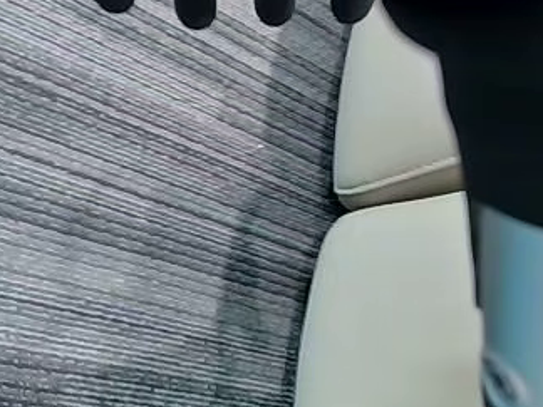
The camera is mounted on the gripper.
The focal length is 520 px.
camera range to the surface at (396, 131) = 54.6 cm
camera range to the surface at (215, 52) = 55.0 cm
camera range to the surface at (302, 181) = 59.8 cm
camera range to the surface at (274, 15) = 20.6 cm
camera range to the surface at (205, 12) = 19.9 cm
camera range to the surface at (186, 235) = 50.4 cm
